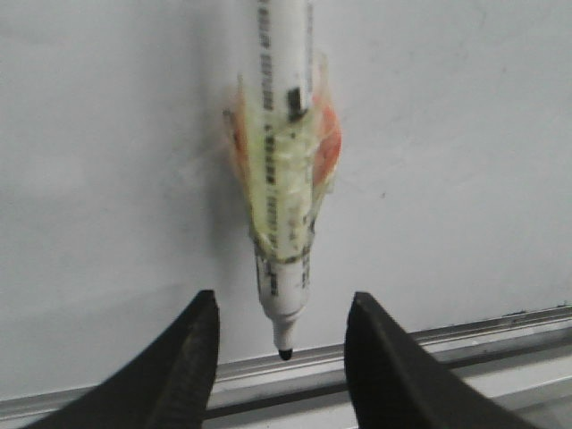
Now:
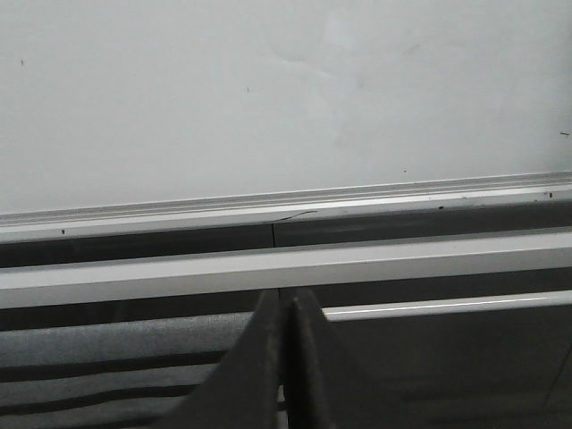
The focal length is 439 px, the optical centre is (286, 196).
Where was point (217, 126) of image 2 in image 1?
out of view
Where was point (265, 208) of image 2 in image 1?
out of view
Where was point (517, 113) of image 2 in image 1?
[116, 290]
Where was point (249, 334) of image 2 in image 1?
on the gripper
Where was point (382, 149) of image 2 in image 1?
out of view
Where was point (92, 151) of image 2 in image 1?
out of view
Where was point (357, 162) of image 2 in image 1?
out of view
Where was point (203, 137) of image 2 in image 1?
out of view
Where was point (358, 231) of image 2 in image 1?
out of view
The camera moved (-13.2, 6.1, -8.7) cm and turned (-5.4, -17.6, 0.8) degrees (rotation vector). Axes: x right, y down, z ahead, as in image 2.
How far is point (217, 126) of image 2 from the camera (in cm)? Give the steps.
Same point in image 1: out of view, so can't triangulate
Estimated depth ≈ 23.8 cm
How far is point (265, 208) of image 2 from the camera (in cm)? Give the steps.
Same point in image 1: out of view, so can't triangulate
Estimated depth ≈ 26.9 cm
